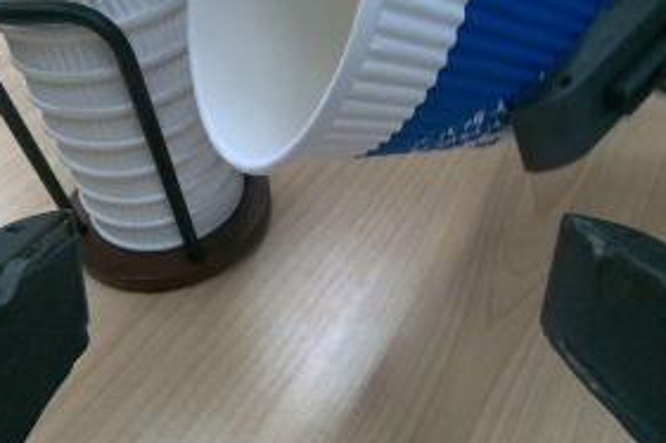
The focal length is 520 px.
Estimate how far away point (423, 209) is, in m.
0.26
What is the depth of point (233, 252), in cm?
24.1
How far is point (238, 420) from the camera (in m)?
0.19
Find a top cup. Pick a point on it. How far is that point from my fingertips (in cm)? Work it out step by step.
Where the fingertips would meet: at (327, 251), depth ≈ 11.2 cm
Top cup: at (368, 58), depth ≈ 8.2 cm
Ahead = object depth − fingertip depth = 8.2 − 11.2 = -3.0 cm
Right of the fingertips ≈ 0.4 cm
Down from the fingertips ≈ -3.1 cm
Total distance = √(ahead² + right² + down²) = √((-3.0)² + 0.4² + (-3.1)²) = 4.3 cm
